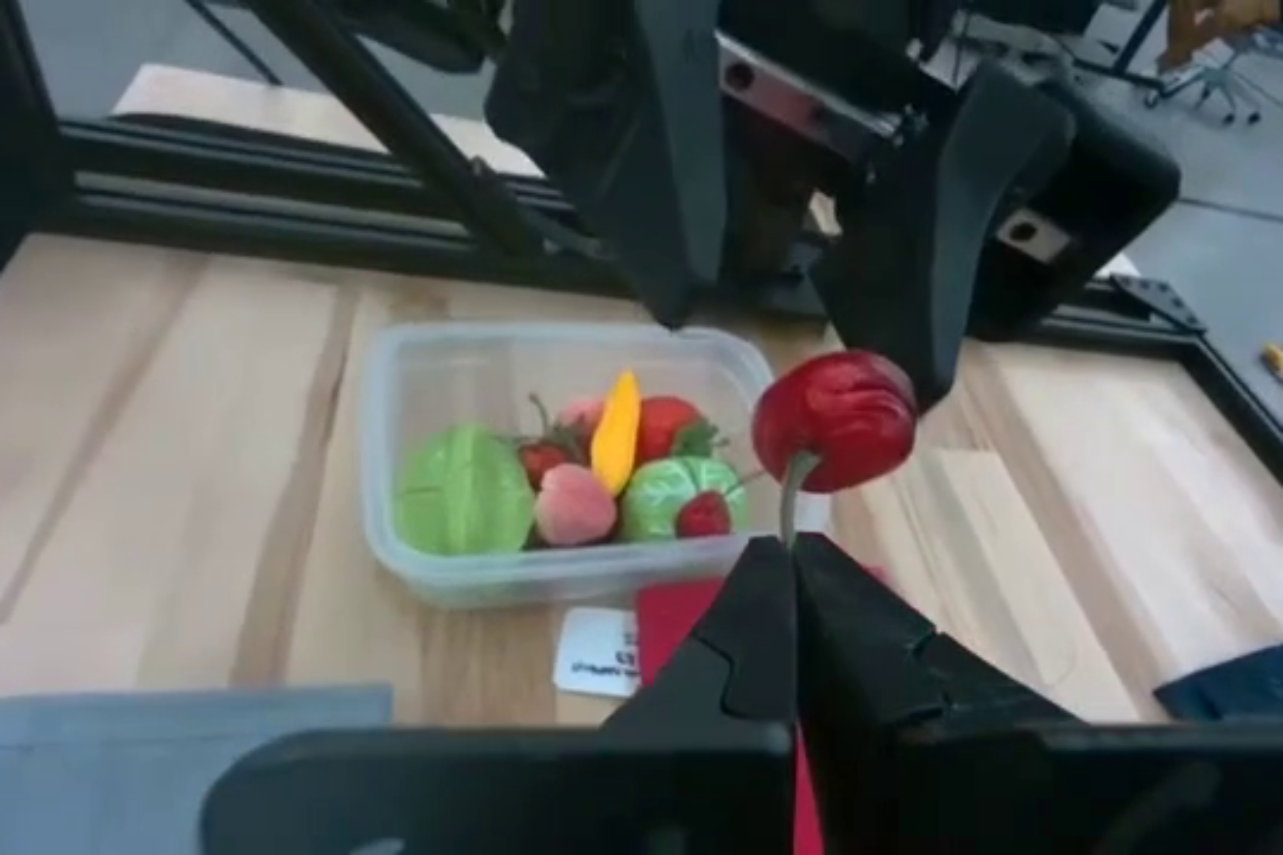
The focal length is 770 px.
### Drawing a vertical line through the small white tag at [597, 649], how many of the small round red toy fruit at [835, 412] and the small white tag at [597, 649] lie strictly to its right in the picture: one or none?
One

### If the photo is rotated 90 degrees clockwise, which ends up farther right: the small round red toy fruit at [835, 412] or the small white tag at [597, 649]?
The small round red toy fruit

### If you removed whichever of the small round red toy fruit at [835, 412] or the small white tag at [597, 649] is further left in the image, which would remain?
The small round red toy fruit

### Compared with the small white tag at [597, 649], does the small round red toy fruit at [835, 412] need the focus ring turned more toward infinity?
No

